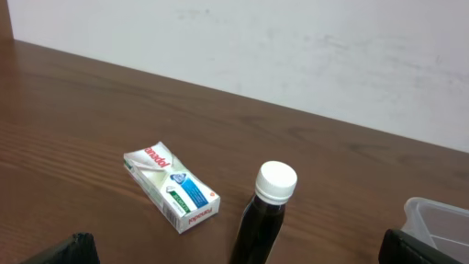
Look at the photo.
Copying the photo's arrangement of the smooth white Panadol packet at 185,200 and the white cap at 277,176 onto a shelf, which side would the white cap at 277,176 occupy, right or left? -> right
If the smooth white Panadol packet at 185,200 were moved to the opposite side of the gripper, would it then be to the left of the gripper from the camera's view? -> no
